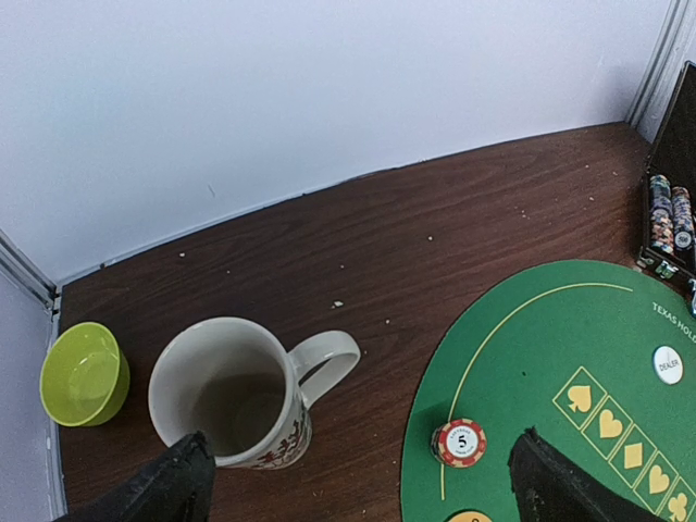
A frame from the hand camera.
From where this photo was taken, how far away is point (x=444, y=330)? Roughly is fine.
~362 mm
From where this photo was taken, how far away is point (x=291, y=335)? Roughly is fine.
~364 mm
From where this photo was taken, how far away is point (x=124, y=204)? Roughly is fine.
~390 mm
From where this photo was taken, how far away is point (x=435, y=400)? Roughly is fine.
~318 mm
